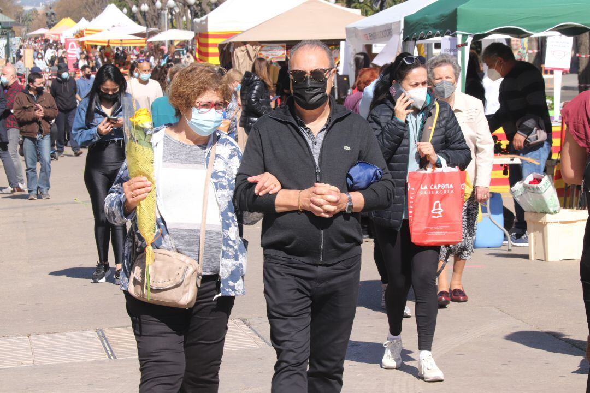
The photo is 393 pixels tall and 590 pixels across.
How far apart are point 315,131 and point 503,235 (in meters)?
5.71

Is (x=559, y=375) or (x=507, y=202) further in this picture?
(x=507, y=202)

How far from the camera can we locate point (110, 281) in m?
7.73

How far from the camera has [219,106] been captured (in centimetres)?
359

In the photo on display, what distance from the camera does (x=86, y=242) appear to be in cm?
967

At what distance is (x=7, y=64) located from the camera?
1382cm

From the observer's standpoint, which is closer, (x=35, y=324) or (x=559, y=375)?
(x=559, y=375)

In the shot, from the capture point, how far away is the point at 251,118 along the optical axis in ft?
39.1

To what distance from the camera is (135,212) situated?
3488 millimetres

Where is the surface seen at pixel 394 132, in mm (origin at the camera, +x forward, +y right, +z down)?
(4664, 574, -372)

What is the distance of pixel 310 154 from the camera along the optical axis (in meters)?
3.57

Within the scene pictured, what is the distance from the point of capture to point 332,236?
11.6 feet

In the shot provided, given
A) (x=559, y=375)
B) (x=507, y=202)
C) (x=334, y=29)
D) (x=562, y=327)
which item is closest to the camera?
(x=559, y=375)

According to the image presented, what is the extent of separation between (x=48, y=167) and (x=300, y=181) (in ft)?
33.3

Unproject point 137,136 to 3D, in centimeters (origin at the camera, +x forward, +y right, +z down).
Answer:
(336, -65, -25)

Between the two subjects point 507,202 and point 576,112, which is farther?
point 507,202

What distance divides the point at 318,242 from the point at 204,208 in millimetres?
517

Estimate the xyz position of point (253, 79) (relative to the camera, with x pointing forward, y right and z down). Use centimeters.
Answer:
(1186, -61, -173)

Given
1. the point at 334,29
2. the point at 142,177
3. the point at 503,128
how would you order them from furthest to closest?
1. the point at 334,29
2. the point at 503,128
3. the point at 142,177

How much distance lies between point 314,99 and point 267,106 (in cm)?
834

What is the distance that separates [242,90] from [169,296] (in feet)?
28.9

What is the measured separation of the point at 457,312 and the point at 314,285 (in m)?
3.06

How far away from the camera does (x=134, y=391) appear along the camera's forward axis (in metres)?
4.75
